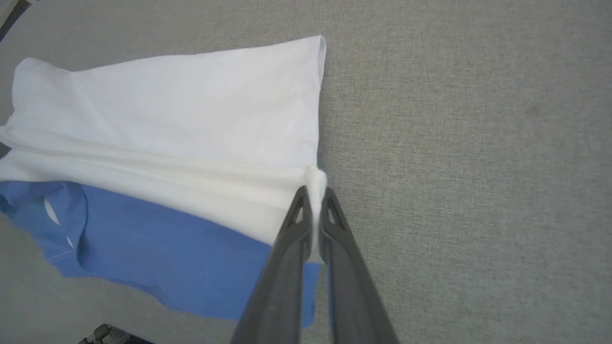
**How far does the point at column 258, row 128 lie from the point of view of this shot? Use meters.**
approximately 0.178 m

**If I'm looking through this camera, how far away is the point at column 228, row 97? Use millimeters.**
approximately 196 mm

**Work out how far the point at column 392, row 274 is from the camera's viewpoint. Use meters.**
approximately 0.149 m

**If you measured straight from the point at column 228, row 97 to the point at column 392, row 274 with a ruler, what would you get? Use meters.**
approximately 0.181 m

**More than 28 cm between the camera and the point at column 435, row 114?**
no

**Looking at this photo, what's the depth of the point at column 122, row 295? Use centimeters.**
approximately 21.2 cm

